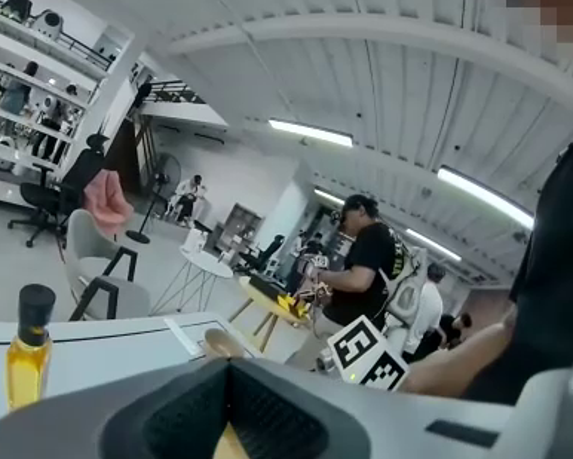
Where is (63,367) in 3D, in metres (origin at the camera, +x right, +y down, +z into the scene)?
(-0.339, 0.220, 0.199)

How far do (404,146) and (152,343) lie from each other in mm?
3296

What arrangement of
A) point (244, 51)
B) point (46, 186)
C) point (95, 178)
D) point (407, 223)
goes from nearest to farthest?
point (46, 186)
point (95, 178)
point (244, 51)
point (407, 223)

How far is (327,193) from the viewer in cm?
495.4

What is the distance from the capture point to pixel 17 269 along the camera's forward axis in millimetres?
867

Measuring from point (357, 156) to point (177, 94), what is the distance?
4624 mm

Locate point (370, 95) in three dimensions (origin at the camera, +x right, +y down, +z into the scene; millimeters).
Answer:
(946, -1415, 2284)

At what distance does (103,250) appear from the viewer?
978mm

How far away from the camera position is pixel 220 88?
3.413m

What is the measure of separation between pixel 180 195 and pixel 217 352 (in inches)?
174.13

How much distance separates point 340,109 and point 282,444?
323.3 cm

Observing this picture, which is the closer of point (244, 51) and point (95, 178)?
point (95, 178)

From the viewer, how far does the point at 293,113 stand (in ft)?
11.009

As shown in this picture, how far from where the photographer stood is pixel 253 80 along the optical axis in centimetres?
291.0

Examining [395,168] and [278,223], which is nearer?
[395,168]

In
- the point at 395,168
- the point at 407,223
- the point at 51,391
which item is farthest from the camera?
the point at 407,223

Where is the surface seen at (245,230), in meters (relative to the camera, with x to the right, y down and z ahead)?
(-0.828, 0.025, 4.568)

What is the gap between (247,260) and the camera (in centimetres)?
436.4

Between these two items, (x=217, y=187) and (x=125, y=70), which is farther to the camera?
(x=217, y=187)

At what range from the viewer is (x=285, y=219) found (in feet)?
15.812

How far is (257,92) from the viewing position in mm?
3174

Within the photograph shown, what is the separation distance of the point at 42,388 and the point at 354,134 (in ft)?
11.981

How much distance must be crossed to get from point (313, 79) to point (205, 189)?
3.197 metres
